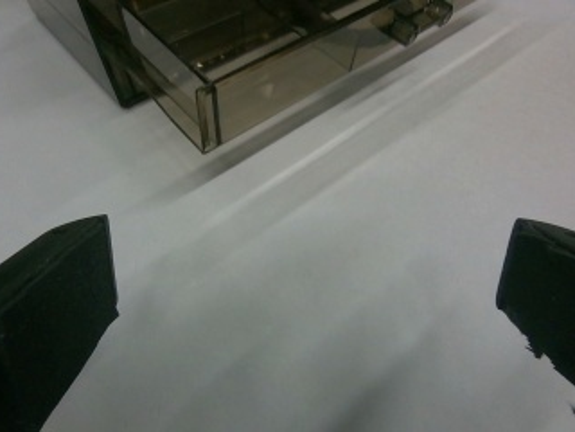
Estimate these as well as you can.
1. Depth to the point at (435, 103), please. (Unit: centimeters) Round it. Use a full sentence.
In camera coordinates, the point at (435, 103) has a depth of 21 centimeters.
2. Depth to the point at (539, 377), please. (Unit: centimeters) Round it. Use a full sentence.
The point at (539, 377) is at a depth of 13 centimeters.
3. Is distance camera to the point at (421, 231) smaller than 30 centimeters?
Yes.
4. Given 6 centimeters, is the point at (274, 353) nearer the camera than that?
No.
